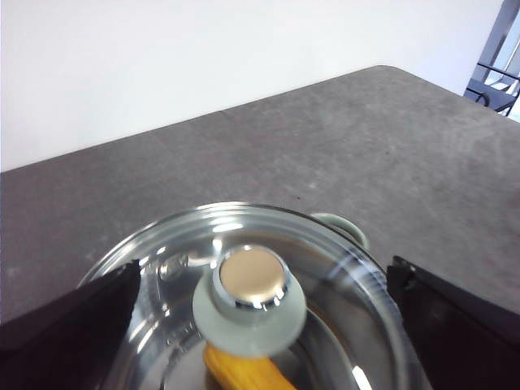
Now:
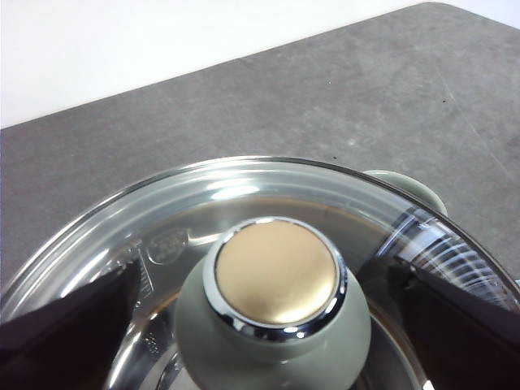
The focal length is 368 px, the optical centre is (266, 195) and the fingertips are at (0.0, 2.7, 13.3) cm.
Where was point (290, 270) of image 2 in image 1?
[261, 276]
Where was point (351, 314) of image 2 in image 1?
[293, 302]
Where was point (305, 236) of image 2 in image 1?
[269, 258]
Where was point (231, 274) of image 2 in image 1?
[228, 276]
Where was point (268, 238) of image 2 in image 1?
[249, 258]
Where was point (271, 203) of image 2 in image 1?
[250, 236]
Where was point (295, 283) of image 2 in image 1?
[262, 281]
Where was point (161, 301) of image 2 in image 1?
[170, 305]
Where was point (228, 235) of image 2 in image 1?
[226, 255]
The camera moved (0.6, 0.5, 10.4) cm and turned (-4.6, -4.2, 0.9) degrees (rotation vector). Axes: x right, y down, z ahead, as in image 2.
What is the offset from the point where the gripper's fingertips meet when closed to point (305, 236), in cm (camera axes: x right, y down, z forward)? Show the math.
Same point in image 1: (269, 258)
Lens distortion: small, but the shift is too small to rely on once the turn is undone
Depth by eye ≈ 12.7 cm
Right of the camera = (x − centre x) × depth / focal length = (305 − 266) × 12.7 / 368 = 1.3 cm
Down from the camera = (y − centre y) × depth / focal length = (236 − 195) × 12.7 / 368 = 1.4 cm
From the fingertips = (right, down, depth) − fingertips = (1.3, 1.4, 12.7) − (0.0, 2.7, 13.3) = (1.3, -1.3, -0.6) cm
Between the fingers? maybe
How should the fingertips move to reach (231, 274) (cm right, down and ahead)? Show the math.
Same point in image 1: (228, 276)
Lens distortion: small
Without the rotation = (228, 276) rotated by (4.6, 4.2, -0.9) degrees = (256, 246)
Parallax in y = 246 − 274 = -28 px
Pixels from centre = 246 − 195 = 51 px
Depth = (focal length × move down − pixels from centre × move ahead) / parallax = (368 × 0.5 − 51 × 10.4) / (-28) = (184 − 530.4) / (-28) = -346.4 / (-28) = 12.4 cm
Right of the camera = (x − centre x) × depth / focal length = (231 − 266) × 12.4 / 368 = -1.2 cm
Down from the camera = (y − centre y) × depth / focal length = (274 − 195) × 12.4 / 368 = 2.7 cm
From the fingertips = (right, down, depth) − fingertips = (-1.2, 2.7, 12.4) − (0.0, 2.7, 13.3) = (-1.2, 0.0, -0.9) cm
Between the fingers? yes
